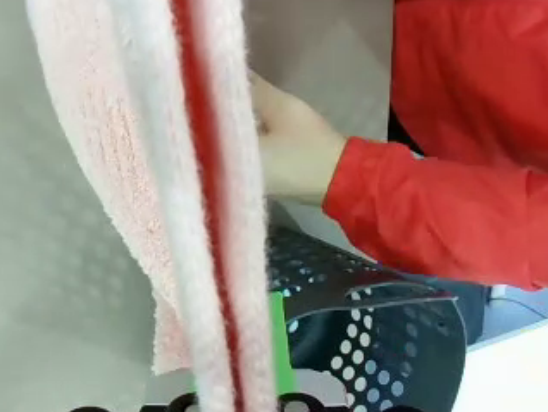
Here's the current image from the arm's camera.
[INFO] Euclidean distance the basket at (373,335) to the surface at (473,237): 22.1 cm
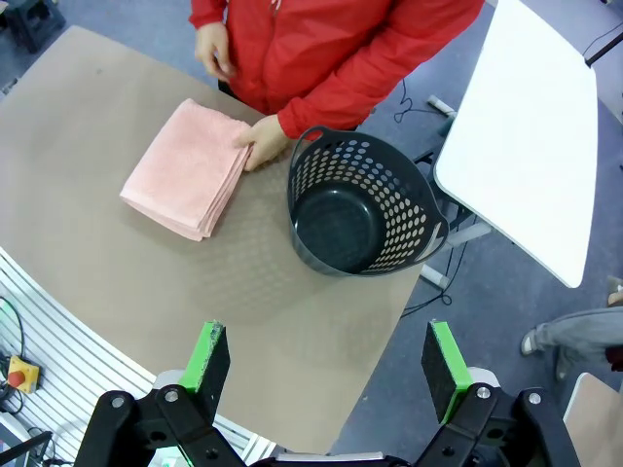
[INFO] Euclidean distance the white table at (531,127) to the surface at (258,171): 87.9 cm
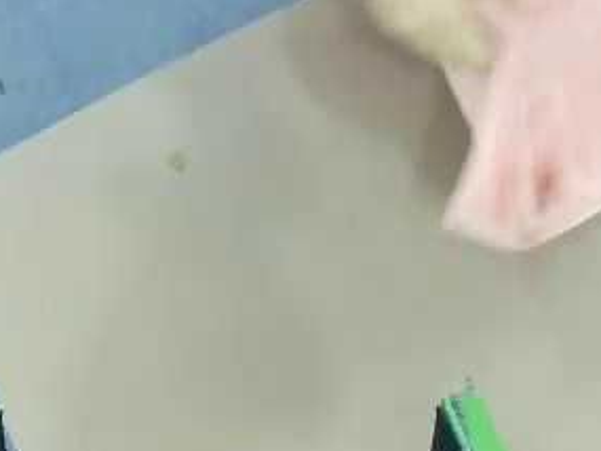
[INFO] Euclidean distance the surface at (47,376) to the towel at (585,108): 57.1 cm
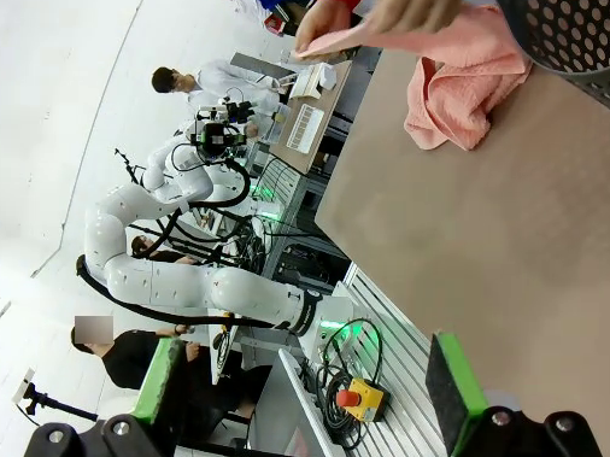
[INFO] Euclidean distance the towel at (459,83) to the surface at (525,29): 32.8 cm
